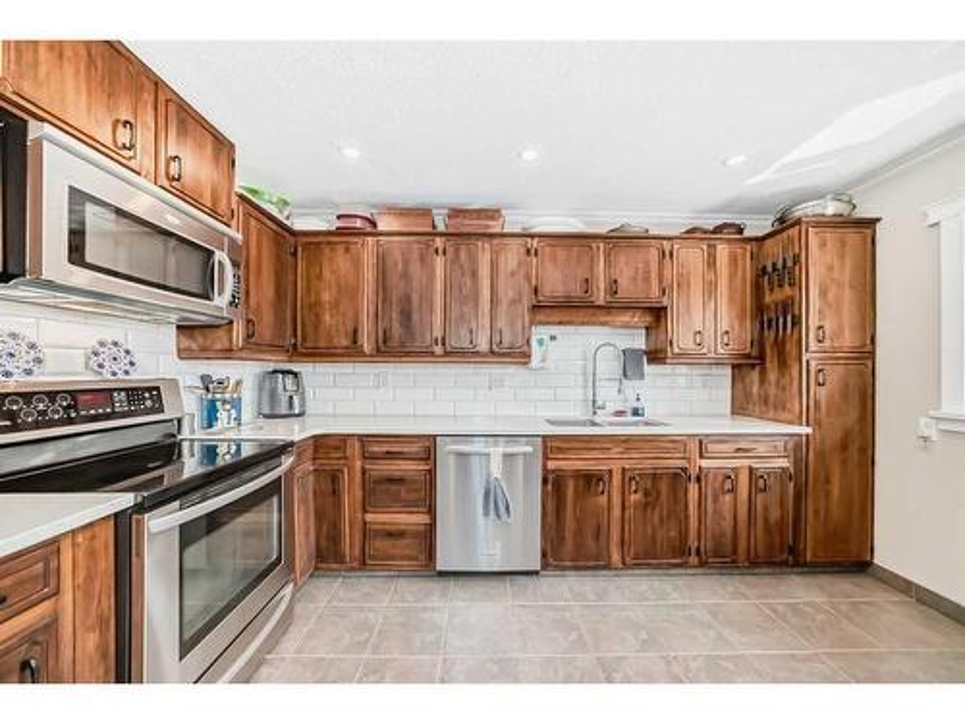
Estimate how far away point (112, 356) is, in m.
1.985
